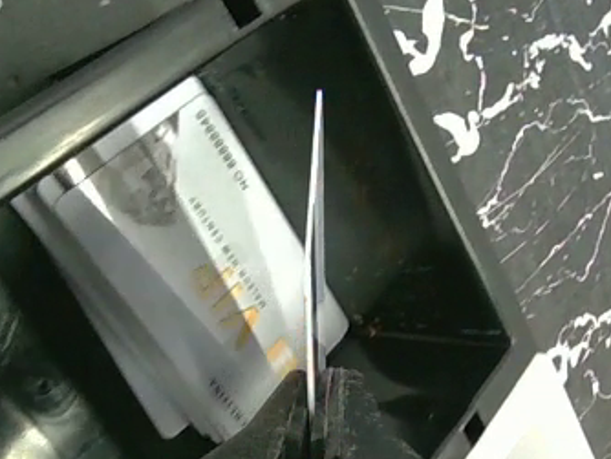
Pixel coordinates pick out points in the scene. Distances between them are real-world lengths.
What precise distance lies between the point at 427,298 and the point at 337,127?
0.054 meters

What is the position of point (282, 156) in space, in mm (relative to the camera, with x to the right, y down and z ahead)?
(-6, -20, 199)

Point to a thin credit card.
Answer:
(317, 220)

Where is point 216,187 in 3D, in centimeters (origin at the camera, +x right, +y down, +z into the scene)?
(-2.4, -1.1, 20.2)

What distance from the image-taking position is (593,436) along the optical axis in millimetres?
355

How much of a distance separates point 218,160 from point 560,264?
8.00 inches

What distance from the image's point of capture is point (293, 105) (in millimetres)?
183

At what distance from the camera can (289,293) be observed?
21.5cm

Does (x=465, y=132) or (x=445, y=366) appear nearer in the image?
(x=445, y=366)

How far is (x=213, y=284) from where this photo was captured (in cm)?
19.9

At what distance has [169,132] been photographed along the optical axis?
0.635 ft

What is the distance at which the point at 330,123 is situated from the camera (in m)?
0.178

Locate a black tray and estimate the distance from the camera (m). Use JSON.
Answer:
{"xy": [374, 55], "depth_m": 0.157}

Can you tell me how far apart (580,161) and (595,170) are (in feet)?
0.048

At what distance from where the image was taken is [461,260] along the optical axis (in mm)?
178

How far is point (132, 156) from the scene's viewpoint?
18.7cm

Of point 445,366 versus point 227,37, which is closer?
point 227,37

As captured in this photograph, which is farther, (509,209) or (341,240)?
(509,209)

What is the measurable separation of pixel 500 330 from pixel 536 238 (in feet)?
0.509
